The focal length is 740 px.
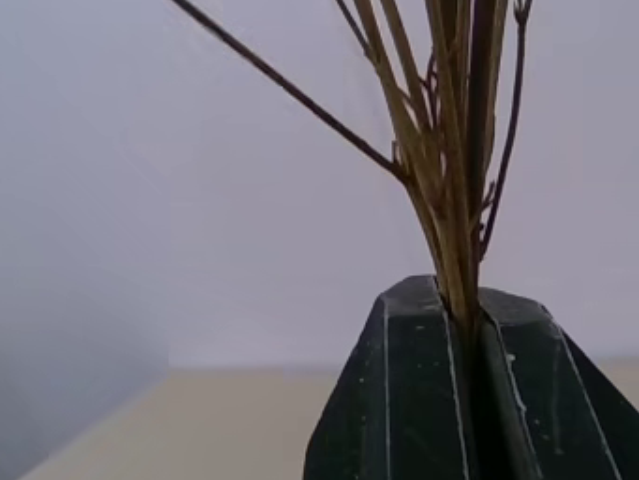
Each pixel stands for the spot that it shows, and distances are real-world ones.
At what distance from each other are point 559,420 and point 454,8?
0.159ft

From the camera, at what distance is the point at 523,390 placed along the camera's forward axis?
0.222 feet

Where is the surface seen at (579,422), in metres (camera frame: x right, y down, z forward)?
(0.023, 0.016, 0.065)

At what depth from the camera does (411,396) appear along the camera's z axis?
2.64 inches

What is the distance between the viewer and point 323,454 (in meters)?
0.07

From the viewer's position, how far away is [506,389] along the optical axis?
0.225 ft

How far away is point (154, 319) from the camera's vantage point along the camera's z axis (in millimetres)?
929

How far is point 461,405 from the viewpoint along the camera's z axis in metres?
0.07

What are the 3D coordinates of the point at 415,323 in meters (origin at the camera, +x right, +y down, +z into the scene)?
(0.010, 0.009, 0.077)

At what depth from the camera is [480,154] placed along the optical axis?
85 mm

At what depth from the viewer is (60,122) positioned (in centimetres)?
89.3

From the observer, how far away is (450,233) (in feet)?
0.27

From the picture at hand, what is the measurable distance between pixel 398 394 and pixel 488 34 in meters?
0.04

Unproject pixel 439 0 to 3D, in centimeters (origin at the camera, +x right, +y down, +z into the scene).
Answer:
(1.4, -2.8, 8.6)
